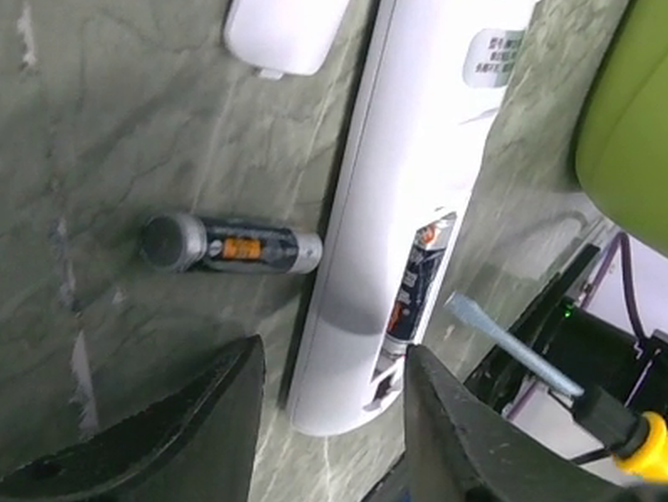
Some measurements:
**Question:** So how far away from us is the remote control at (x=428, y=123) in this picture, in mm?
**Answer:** ~133 millimeters

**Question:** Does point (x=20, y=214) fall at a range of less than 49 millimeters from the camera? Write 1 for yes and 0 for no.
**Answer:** 0

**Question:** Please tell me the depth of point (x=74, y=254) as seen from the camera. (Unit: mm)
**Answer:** ~97 millimeters

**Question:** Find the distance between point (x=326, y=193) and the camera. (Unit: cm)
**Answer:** ~14.9 centimeters

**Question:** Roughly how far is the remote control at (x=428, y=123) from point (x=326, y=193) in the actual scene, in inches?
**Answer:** ~1.2 inches

